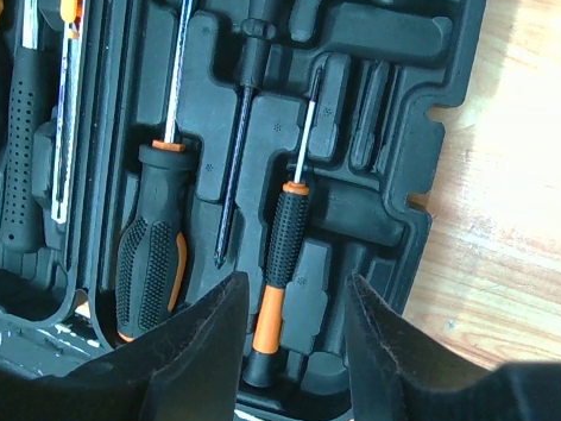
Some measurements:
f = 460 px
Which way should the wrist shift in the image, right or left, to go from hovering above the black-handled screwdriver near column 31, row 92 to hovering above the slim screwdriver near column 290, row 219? right
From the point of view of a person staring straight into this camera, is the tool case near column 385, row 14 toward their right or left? left
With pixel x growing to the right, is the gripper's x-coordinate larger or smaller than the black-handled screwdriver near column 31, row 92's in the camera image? larger
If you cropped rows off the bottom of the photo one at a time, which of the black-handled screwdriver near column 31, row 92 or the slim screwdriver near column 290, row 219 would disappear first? the slim screwdriver
